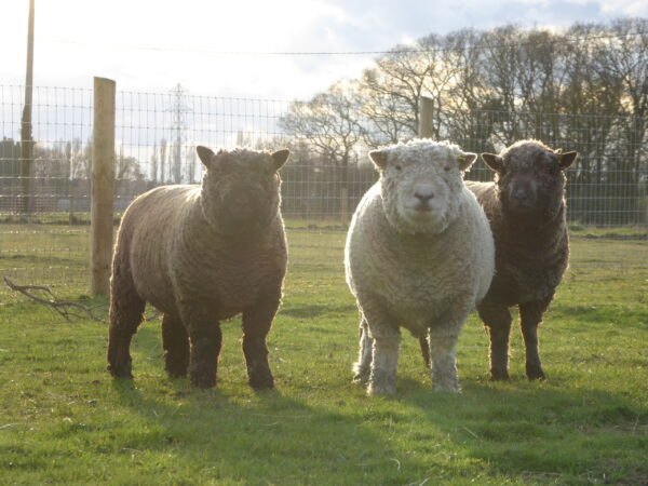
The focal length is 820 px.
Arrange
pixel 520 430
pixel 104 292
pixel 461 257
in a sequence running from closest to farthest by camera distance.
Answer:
pixel 520 430
pixel 461 257
pixel 104 292

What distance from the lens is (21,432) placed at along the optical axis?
479cm

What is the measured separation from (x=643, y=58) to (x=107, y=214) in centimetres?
3276

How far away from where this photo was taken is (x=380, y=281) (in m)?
6.05

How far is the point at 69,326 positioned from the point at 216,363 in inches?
143

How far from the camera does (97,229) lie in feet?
35.4

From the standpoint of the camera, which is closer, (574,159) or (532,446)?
(532,446)

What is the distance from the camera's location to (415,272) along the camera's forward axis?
19.5 ft

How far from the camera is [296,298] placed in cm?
1167

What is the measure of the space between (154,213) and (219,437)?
2.59 m

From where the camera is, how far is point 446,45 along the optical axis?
39.1 m

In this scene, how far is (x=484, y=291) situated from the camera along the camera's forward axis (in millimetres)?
6457

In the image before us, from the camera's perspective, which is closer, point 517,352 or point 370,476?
point 370,476

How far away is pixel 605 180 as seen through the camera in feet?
48.1

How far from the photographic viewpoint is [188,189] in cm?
707

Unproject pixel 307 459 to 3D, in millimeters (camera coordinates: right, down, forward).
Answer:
(-88, 1143, 4348)

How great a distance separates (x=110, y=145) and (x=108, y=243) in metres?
1.31

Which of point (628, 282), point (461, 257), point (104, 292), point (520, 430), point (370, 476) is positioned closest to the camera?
point (370, 476)

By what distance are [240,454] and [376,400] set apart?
1577 mm

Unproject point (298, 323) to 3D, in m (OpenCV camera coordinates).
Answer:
(-0.30, 0.94, 9.66)

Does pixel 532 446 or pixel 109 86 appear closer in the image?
pixel 532 446

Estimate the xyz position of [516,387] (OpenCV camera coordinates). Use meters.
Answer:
(1.50, 1.12, 6.40)

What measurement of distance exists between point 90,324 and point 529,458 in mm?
6235
